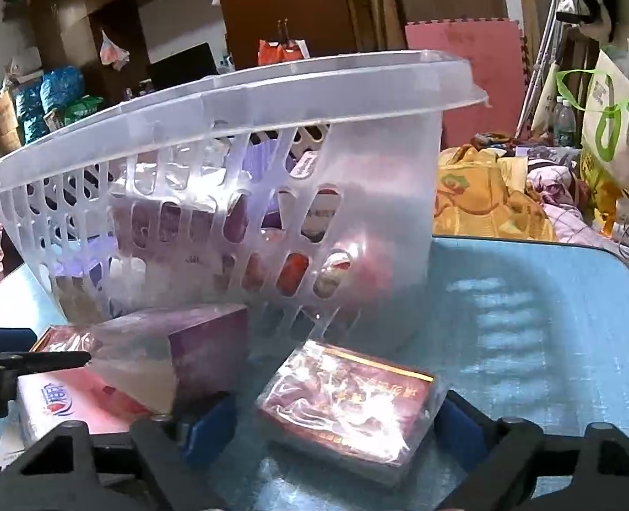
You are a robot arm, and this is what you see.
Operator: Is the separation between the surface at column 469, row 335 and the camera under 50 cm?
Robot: yes
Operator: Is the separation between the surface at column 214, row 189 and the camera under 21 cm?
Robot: yes
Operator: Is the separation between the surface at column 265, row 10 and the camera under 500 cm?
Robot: yes
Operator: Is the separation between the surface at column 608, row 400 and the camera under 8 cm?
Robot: no
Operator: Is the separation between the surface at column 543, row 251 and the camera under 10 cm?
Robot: no
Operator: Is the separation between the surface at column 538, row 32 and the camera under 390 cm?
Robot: yes
